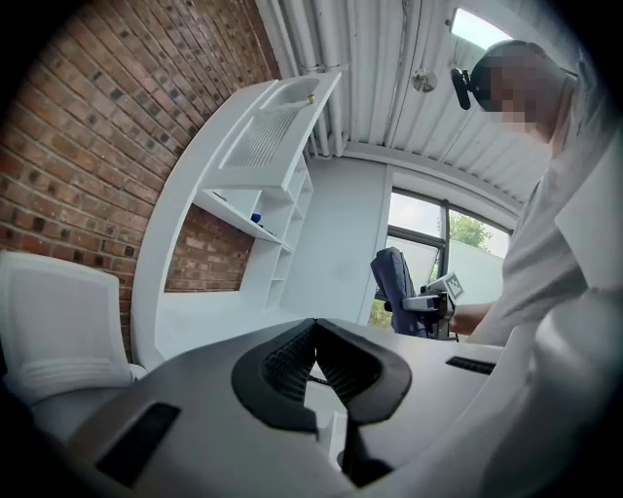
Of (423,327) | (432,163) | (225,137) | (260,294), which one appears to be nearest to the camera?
(423,327)

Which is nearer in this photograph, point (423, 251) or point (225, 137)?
point (225, 137)

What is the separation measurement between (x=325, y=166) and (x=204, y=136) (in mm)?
1627

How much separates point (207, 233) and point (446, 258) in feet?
7.994

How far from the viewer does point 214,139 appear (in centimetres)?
37.7

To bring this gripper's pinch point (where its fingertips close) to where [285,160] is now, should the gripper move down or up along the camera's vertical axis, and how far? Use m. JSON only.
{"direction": "up", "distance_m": 0.241}

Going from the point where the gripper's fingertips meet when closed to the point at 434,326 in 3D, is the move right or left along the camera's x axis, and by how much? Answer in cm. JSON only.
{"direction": "right", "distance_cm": 25.2}

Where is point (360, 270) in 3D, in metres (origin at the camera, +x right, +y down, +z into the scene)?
(0.485, 0.216, 1.438)

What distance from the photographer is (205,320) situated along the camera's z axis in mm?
615

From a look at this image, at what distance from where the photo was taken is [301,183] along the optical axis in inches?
42.48

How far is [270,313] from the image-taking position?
39.90 inches

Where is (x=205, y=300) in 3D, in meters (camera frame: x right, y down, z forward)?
(-0.594, 0.282, 0.691)

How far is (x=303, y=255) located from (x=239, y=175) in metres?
1.275

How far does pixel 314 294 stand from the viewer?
4.756 feet

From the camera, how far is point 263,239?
40.95 inches

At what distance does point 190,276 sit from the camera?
0.660m

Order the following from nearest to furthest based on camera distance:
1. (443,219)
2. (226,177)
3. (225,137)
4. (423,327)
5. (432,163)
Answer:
(423,327) → (226,177) → (225,137) → (432,163) → (443,219)

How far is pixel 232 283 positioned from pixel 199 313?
0.399 meters

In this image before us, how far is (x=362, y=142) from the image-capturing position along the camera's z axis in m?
1.652

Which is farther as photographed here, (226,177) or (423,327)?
(226,177)

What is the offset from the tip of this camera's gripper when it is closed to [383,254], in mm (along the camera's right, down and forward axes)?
(155, -42, 211)

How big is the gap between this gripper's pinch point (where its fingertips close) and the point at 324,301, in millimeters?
1396

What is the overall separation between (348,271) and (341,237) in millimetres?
365

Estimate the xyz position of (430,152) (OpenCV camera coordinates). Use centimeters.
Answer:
(149.7, -123.9, 136.0)

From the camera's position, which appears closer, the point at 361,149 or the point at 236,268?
the point at 236,268

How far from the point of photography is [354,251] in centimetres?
148.8

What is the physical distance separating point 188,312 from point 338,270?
1.260m
